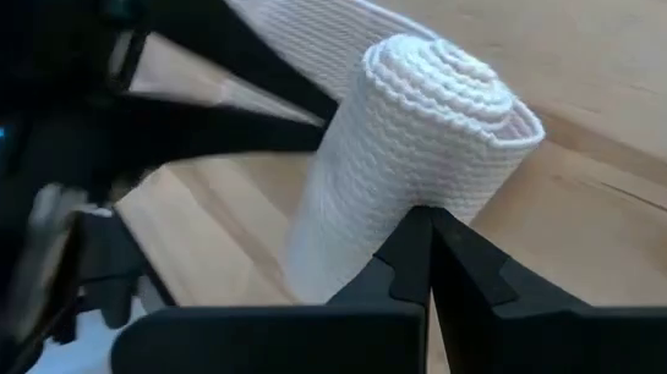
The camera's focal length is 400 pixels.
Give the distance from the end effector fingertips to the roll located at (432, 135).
Right now, the roll located at (432, 135) is 2.7 centimetres from the gripper tips.
